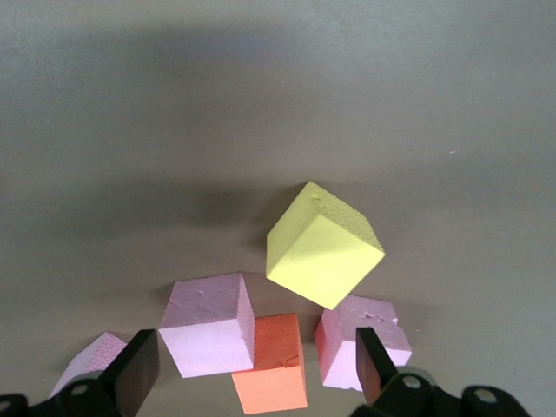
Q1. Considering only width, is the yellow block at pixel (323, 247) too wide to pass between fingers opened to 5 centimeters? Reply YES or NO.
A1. YES

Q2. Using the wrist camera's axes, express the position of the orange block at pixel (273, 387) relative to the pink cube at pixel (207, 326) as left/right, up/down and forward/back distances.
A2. Right by 5.1 centimeters; down by 6.5 centimeters; forward by 3.3 centimeters

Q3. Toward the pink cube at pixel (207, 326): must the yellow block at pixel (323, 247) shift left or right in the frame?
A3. Left

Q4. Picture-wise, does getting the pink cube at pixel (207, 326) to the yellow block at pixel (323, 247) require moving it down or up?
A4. Up

